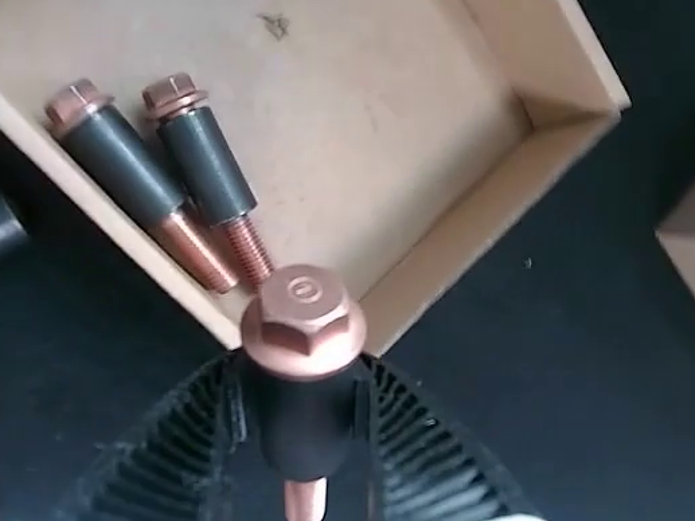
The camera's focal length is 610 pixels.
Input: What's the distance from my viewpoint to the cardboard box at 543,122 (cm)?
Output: 25.4
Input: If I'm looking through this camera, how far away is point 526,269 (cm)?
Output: 27.2
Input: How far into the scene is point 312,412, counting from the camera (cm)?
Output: 11.8
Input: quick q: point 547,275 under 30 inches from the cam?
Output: yes
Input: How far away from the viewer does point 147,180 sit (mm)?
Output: 187
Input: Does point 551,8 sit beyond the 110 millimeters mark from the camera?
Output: yes
